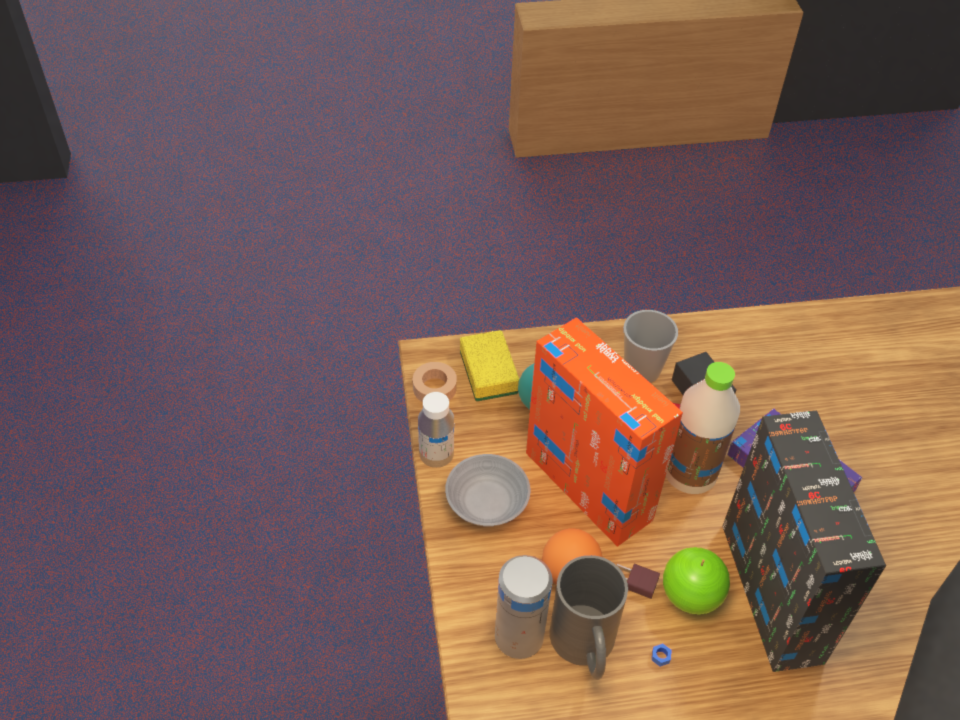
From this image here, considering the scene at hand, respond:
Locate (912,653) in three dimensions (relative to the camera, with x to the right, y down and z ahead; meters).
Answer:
(0.466, 0.316, 1.164)

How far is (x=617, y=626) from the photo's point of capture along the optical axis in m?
1.110

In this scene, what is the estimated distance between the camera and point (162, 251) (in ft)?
9.367

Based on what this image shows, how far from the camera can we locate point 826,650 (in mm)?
1123

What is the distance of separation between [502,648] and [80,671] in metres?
1.287

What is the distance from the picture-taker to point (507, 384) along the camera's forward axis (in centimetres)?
136.0

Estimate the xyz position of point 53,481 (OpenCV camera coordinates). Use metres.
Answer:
(-0.942, 0.268, 2.384)

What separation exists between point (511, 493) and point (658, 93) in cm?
202.6

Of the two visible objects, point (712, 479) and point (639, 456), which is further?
point (712, 479)

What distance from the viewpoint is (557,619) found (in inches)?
43.75

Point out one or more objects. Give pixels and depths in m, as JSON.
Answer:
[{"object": "bowl", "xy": [487, 489], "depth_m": 1.283}]

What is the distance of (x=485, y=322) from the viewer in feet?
8.915

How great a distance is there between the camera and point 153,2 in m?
3.615

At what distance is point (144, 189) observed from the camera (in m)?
3.011

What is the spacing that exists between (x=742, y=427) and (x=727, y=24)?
185.0 cm

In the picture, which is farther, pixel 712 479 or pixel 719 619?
pixel 712 479

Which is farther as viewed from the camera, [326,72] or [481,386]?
[326,72]

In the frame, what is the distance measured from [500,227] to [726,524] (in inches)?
70.88
